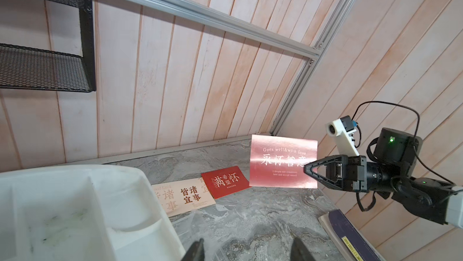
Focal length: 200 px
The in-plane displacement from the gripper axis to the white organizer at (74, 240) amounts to 6.6 inches left and 3.3 inches down.
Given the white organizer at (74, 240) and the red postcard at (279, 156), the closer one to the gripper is the white organizer.
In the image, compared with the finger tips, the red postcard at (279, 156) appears higher.
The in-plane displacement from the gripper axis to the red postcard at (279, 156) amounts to 2.6 inches right and 4.8 inches down.
